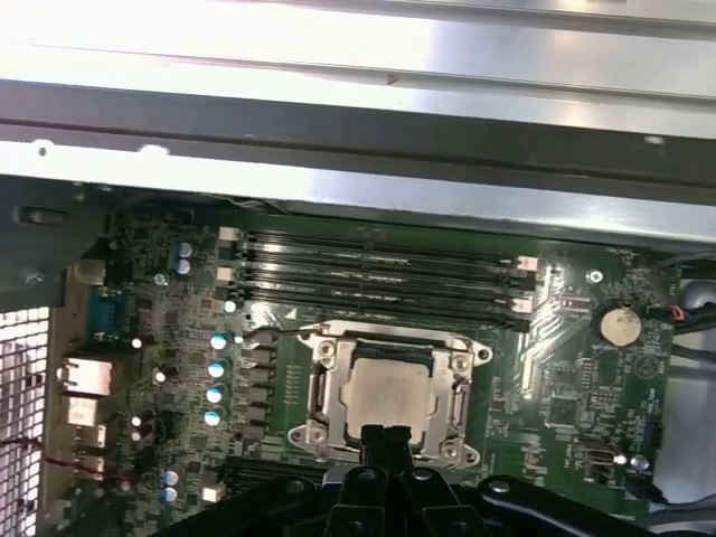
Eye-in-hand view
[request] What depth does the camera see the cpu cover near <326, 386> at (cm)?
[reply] 23.2 cm
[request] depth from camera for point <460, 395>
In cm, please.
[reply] 22.8 cm
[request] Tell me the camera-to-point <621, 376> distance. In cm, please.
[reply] 23.0 cm
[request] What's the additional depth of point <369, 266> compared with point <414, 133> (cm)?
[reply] 15.0 cm
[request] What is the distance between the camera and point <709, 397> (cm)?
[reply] 24.1 cm
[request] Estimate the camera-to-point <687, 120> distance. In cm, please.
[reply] 24.7 cm
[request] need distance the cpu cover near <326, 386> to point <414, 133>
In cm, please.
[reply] 17.3 cm
